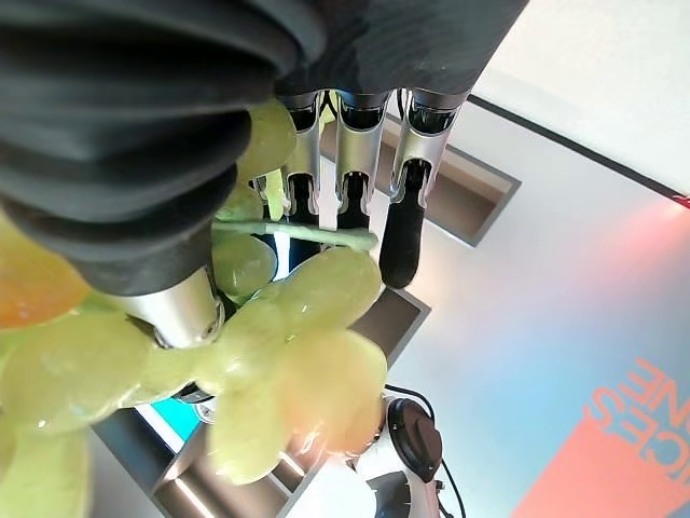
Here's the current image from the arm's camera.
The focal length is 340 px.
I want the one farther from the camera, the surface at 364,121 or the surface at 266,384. surface at 364,121
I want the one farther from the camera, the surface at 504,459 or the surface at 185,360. surface at 504,459
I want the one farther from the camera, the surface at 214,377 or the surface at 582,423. surface at 582,423
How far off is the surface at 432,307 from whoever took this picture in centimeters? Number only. 122.8
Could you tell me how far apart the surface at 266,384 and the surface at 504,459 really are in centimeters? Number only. 128.1
